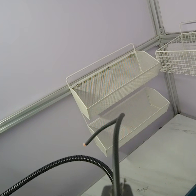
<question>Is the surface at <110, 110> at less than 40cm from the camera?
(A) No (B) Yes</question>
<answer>(A)</answer>
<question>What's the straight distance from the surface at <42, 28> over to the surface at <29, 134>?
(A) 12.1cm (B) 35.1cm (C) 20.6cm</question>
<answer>(B)</answer>
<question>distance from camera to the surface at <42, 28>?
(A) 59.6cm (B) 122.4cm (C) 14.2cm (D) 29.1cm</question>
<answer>(A)</answer>
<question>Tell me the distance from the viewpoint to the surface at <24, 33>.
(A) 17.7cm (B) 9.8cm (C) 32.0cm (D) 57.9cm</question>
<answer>(D)</answer>
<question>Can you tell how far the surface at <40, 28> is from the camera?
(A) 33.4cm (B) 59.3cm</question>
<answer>(B)</answer>
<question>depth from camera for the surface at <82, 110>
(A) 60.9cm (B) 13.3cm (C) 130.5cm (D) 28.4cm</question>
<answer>(A)</answer>
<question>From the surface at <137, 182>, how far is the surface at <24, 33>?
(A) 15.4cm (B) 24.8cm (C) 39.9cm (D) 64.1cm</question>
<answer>(D)</answer>
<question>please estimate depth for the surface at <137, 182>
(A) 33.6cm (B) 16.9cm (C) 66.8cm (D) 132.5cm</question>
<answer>(C)</answer>
